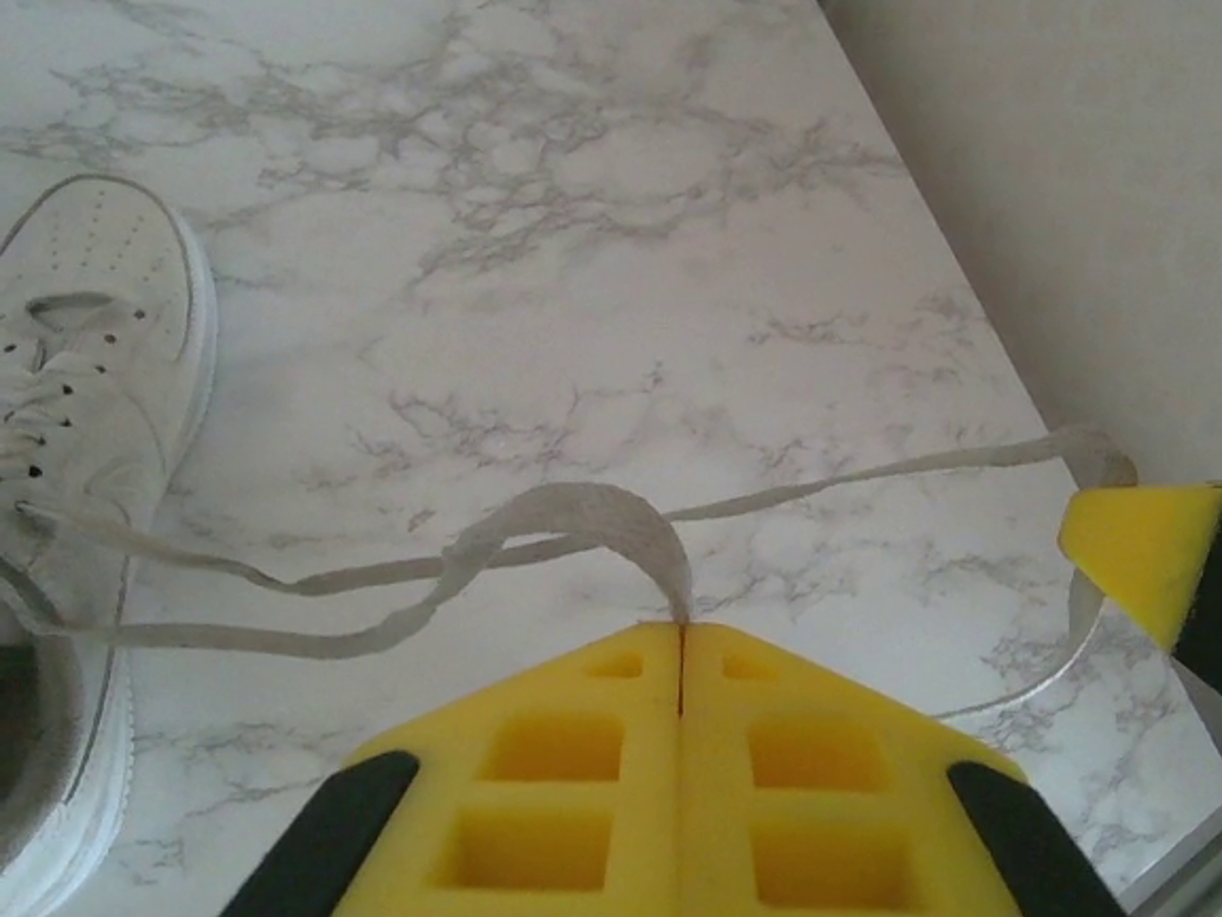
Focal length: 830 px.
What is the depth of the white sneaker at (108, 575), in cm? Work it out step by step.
Physical size: about 25.5 cm
Opposite edges: (108, 177), (108, 850)
Size in the image = 850 - 177 = 673 px
Distance from the camera = focal length * physical size / size in the image = 830 * 25.5 / 673 = 31.4 cm
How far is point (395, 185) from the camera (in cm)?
44.6
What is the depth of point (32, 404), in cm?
26.3
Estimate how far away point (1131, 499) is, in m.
0.180
